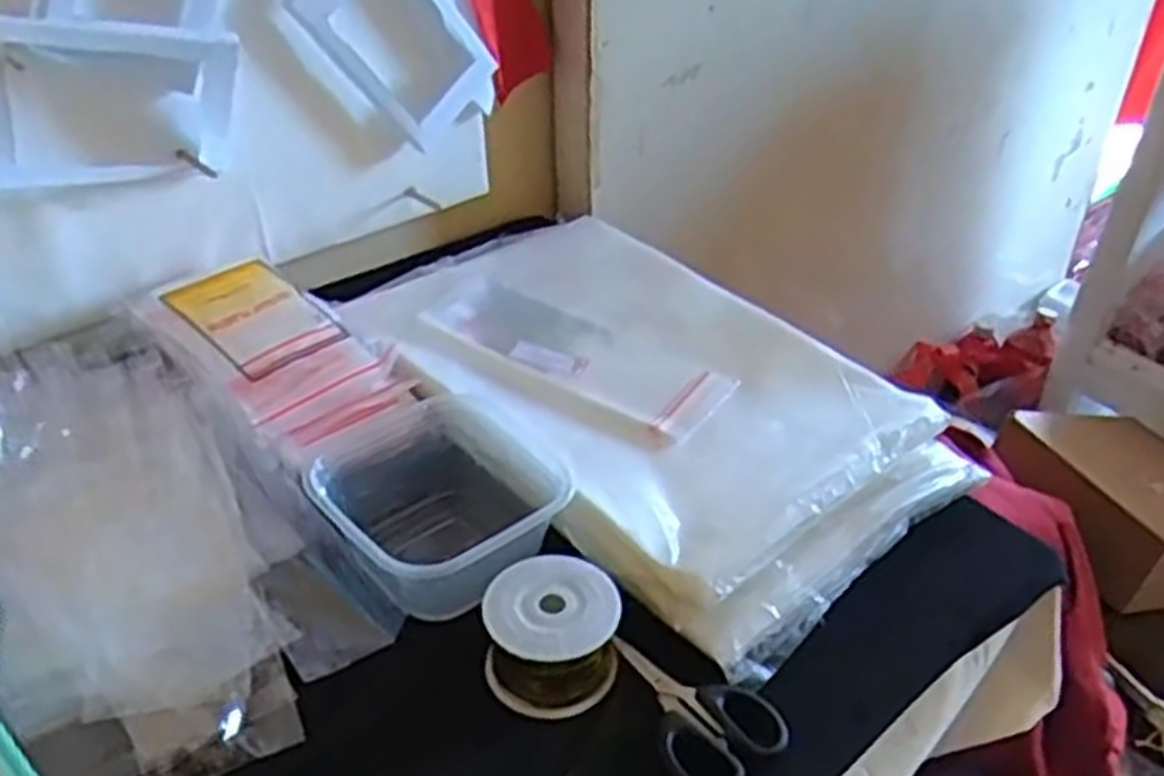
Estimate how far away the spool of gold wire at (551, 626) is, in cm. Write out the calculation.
Opposite edges: (551, 554), (551, 719)
Physical size ≈ 8.4 cm
Size in the image = 719 - 554 = 165 px
Focal length ≈ 1020 px
Depth = focal length * physical size / size in the image = 1020 * 8.4 / 165 = 51.9 cm
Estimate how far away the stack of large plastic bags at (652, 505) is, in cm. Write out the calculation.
Opposite edges: (367, 293), (765, 679)
Physical size ≈ 36.7 cm
Size in the image = sqrt((765 - 367)^2 + (679 - 293)^2) = 554 px
Depth = focal length * physical size / size in the image = 1020 * 36.7 / 554 = 67.6 cm
